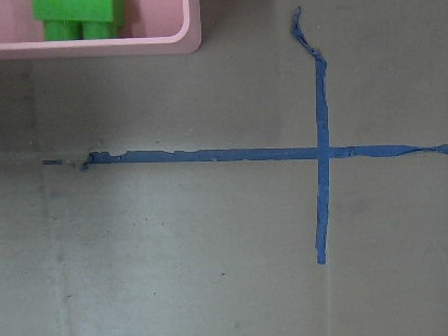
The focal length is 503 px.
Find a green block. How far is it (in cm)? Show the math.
Position in the image: (72, 8)
Edges: (33, 9), (123, 9)
Size in the image = 123 - 33 = 90 px
Physical size: about 6.9 cm
Depth = focal length * physical size / size in the image = 503 * 6.9 / 90 = 38.6 cm
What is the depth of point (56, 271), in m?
0.472
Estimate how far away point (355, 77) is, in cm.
43.7
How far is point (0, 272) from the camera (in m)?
0.472
